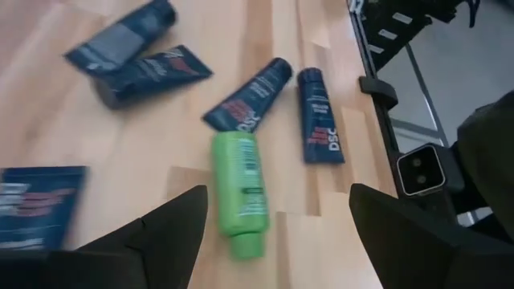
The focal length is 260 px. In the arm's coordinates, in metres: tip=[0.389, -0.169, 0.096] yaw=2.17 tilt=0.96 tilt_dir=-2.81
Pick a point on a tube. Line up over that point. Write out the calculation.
Tube: at (246, 97)
Going straight down, the gripper lands at: (228, 240)
Offset right in the picture ~ 0.008 m
Offset up in the picture ~ 0.130 m
Picture right, in the arm's axes = (cos(yaw), sin(yaw)) = (cos(2.17), sin(2.17)) = (-0.564, 0.826)
Picture up, in the arm's axes = (-sin(yaw), cos(yaw)) = (-0.826, -0.564)
Move = offset right * picture right + offset up * picture up = 0.008 * (-0.564, 0.826) + 0.130 * (-0.826, -0.564) = (-0.112, -0.067) m
Goal = tip + move = (0.389, -0.169) + (-0.112, -0.067) = (0.277, -0.236) m
Length of the move = sqrt((-0.112)**2 + (-0.067)**2) = 0.131 m
Lined up already (within 0.02 m)? 0.131 >= 0.02, so no
